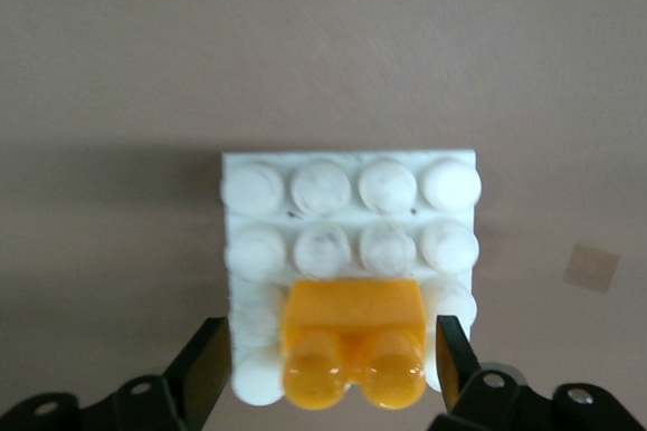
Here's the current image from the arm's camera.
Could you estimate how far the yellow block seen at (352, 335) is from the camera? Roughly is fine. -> Approximately 18 cm.
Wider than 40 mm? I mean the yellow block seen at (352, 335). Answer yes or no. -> yes
